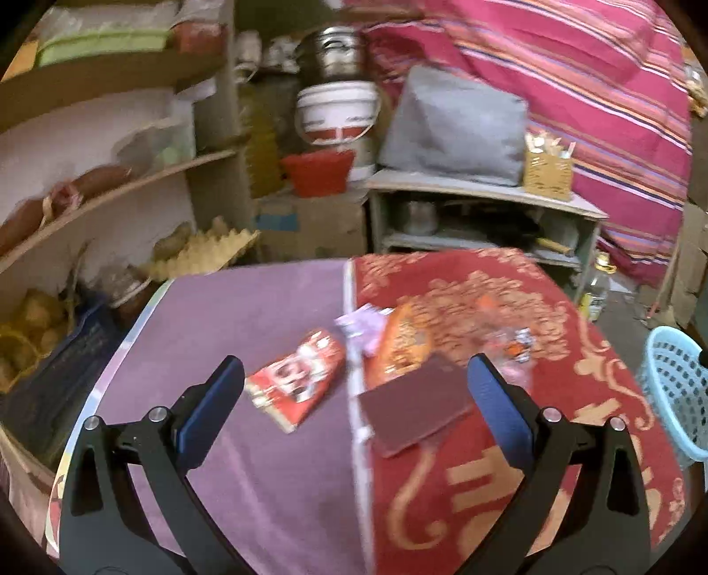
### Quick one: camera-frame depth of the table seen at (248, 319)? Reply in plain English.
Around 0.353 m.

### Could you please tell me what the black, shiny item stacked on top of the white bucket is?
A metal pot.

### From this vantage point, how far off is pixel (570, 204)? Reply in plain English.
Looks like 0.590 m.

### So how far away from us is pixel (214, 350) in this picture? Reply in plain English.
Roughly 0.303 m from the viewpoint.

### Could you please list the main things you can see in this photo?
I can see a table with a purple and red covering, some colourful packets, a dark flat rectangular item, shelves, buckets, a striped pink cloth, a blue basket and a black gripper with blue pads.

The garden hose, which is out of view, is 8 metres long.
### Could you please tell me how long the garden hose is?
The garden hose is 8 metres long.

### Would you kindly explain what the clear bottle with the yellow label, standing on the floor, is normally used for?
It is normally used for holding and pouring a liquid.

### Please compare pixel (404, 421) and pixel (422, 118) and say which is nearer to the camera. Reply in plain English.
Pretty sure it's pixel (404, 421).

